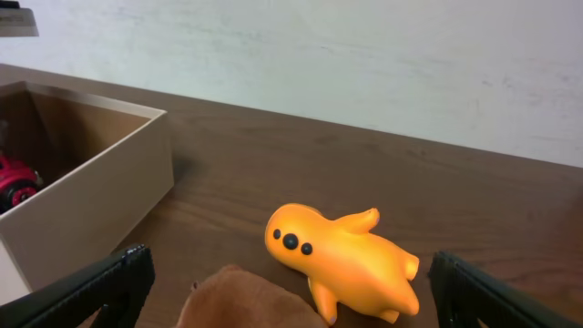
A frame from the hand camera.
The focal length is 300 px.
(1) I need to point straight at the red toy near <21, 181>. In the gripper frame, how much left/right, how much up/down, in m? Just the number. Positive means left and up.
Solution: 0.273, -0.070
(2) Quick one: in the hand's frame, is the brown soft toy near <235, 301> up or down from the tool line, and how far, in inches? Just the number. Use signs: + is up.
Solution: -3.6
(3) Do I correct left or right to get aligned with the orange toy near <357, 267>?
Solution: right
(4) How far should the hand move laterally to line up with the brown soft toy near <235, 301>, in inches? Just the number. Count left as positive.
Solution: 1.4
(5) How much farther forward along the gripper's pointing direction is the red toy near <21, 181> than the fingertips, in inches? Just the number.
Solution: 7.4
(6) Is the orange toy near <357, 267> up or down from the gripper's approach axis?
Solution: down
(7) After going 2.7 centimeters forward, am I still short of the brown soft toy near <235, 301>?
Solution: yes
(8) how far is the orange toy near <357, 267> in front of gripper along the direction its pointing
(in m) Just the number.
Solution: 0.109
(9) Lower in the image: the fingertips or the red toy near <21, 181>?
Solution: the fingertips
